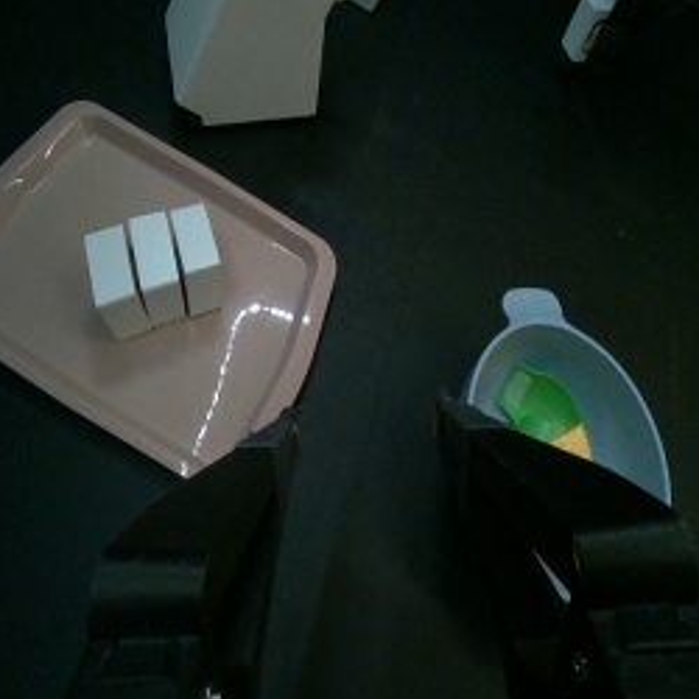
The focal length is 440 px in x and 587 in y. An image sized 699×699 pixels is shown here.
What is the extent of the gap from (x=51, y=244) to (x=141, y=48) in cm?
16.4

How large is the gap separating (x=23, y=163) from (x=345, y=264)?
0.235 m

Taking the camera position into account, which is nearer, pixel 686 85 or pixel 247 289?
pixel 247 289

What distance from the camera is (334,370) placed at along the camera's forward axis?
309 mm

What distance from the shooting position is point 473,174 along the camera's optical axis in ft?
1.292

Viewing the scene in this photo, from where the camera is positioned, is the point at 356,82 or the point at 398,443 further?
the point at 356,82

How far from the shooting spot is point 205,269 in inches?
10.61

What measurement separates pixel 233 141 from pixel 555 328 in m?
0.270

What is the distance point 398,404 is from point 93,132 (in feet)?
0.913

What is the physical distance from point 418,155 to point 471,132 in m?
0.061

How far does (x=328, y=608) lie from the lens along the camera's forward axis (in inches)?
10.11

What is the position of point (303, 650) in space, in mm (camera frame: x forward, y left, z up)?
(247, 26, -129)

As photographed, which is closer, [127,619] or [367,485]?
[127,619]

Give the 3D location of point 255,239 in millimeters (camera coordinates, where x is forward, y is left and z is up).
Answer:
(329, 70, 62)

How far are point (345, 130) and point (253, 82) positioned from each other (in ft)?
0.282

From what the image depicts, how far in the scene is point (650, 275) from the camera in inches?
15.35

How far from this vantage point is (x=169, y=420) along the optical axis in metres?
0.275

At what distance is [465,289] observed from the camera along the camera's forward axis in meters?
0.351

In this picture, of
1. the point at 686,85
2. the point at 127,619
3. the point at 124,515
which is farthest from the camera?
the point at 686,85

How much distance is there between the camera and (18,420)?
0.864ft

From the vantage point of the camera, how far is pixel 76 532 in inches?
9.79

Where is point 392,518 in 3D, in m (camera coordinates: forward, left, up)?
(0.281, -0.028, -0.082)

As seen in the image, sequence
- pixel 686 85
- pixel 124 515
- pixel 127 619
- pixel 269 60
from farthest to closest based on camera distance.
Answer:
pixel 686 85 → pixel 269 60 → pixel 124 515 → pixel 127 619
